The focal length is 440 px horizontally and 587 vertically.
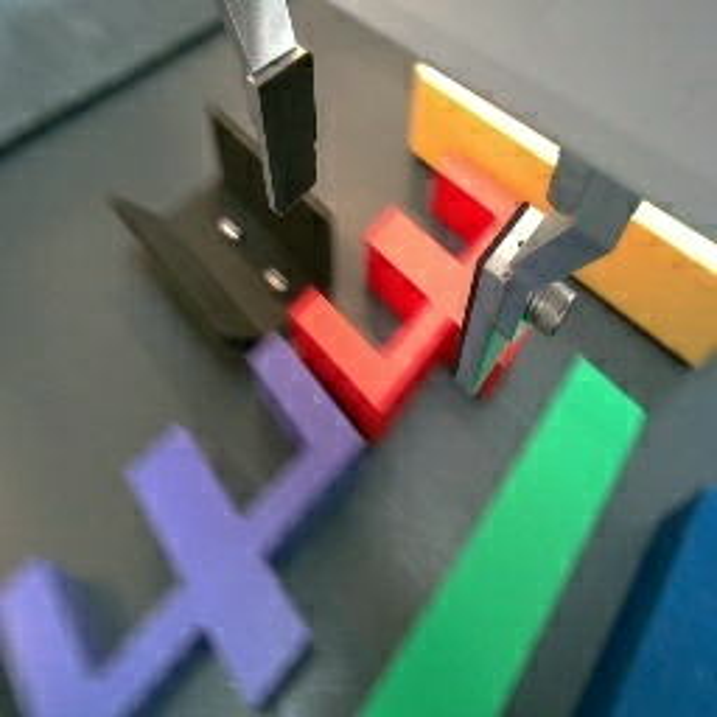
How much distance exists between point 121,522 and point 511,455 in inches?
8.44

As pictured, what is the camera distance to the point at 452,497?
0.24 m

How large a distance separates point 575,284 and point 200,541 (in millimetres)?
266

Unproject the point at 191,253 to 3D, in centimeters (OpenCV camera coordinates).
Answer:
(-10.8, -5.4, 29.7)

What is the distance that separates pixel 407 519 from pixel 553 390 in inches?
4.36

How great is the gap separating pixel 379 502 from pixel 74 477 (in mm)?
169

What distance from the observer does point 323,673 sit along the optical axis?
7.91 inches

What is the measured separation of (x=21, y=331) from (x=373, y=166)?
0.26 meters

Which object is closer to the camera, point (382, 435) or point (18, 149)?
point (382, 435)

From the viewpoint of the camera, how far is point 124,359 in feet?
0.89

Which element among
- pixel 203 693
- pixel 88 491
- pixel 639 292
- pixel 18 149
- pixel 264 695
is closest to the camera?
pixel 264 695

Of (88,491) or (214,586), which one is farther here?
(88,491)

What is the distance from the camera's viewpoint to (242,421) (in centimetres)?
25.5

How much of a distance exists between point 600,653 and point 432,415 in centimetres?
11.8

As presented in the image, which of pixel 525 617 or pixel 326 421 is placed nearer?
pixel 525 617

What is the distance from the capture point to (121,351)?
0.28 meters

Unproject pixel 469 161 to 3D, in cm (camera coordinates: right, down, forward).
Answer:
(8.6, -10.8, 31.7)

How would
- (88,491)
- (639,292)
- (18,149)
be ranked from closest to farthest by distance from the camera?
1. (88,491)
2. (639,292)
3. (18,149)

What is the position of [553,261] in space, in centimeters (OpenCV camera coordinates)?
(4.7, -1.7, 10.0)

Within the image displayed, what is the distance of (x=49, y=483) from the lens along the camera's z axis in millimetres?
239

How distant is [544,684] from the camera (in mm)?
199

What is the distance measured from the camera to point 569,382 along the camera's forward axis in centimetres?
22.6

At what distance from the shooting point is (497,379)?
257 millimetres
